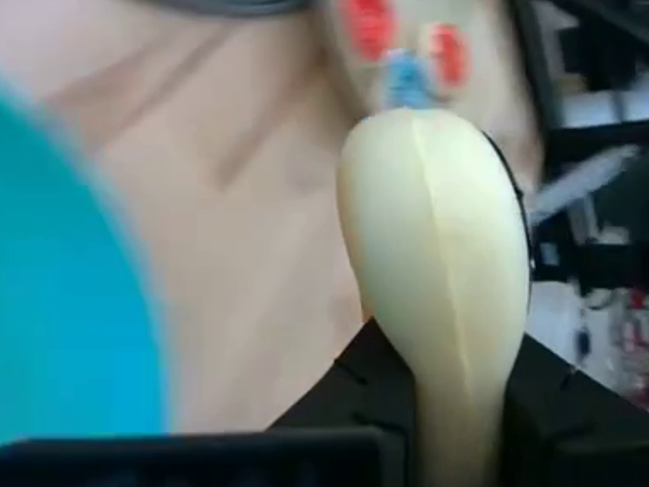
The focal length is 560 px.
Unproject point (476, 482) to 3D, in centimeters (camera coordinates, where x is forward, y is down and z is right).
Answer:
(7.1, 3.1, 2.0)

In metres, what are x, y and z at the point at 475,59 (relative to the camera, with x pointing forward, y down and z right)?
(0.425, -0.146, 0.120)

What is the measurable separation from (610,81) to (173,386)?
62.2cm

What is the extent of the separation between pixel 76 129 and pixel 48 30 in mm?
26

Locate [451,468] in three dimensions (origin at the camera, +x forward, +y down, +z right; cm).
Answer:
(7.1, 2.9, 1.7)

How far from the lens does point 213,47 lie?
0.196 metres

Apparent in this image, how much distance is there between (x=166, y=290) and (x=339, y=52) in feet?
0.450

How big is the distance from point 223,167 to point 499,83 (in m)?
0.357

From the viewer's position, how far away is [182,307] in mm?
183

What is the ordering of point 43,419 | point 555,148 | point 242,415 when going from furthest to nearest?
point 555,148
point 242,415
point 43,419

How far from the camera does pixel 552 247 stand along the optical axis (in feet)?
2.472

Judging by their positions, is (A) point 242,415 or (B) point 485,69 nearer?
(A) point 242,415

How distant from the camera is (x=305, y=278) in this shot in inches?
9.32

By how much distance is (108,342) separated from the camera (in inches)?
6.19

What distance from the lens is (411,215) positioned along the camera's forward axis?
0.259ft

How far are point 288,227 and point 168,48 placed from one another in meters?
0.081

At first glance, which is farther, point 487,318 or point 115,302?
point 115,302

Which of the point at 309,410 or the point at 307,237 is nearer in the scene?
the point at 309,410

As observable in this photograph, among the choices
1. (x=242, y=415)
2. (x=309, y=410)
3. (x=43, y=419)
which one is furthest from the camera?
(x=242, y=415)

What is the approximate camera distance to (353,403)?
66 millimetres

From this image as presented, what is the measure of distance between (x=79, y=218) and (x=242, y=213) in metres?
0.065

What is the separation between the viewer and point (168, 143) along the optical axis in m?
0.180

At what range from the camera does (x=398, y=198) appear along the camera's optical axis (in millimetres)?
80
